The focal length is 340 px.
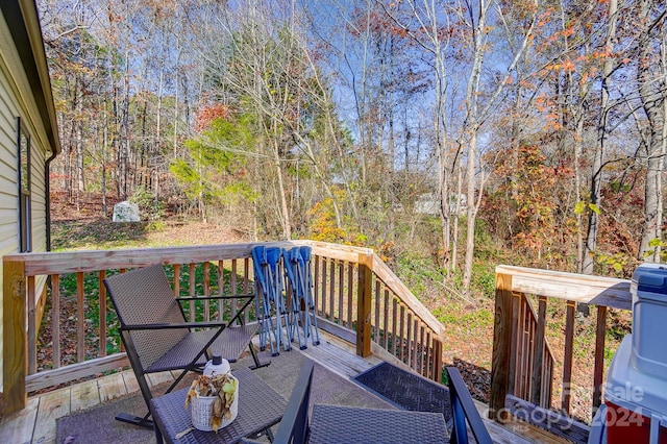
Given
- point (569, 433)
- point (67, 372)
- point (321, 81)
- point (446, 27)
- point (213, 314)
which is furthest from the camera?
point (321, 81)

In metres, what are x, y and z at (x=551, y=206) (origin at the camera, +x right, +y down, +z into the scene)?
(4.46, -0.31, 6.90)

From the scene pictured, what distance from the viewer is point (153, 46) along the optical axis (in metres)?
12.2

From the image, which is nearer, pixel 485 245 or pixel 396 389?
pixel 396 389

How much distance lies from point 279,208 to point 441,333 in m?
6.56

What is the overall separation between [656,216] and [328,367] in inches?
221

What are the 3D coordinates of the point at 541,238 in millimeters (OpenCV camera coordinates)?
(4277, 332, 6949)

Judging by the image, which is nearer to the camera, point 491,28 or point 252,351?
point 252,351

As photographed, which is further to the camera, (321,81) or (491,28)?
(321,81)

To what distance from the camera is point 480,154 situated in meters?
6.88

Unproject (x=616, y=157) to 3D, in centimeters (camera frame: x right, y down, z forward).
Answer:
(486, -110, 580)

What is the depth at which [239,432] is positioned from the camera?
1.41 meters

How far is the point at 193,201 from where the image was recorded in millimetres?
12344

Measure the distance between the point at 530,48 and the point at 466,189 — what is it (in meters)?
2.86

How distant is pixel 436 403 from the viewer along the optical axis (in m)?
2.60

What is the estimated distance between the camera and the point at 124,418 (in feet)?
6.89

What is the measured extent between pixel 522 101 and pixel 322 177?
415 centimetres

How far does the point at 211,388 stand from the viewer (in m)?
1.40

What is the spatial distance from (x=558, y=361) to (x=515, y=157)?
393 cm

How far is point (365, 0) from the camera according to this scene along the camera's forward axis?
6.87m

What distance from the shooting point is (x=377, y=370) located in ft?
9.61

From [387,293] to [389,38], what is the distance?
6.21m

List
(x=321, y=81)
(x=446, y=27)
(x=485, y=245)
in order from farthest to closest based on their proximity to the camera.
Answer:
1. (x=485, y=245)
2. (x=321, y=81)
3. (x=446, y=27)
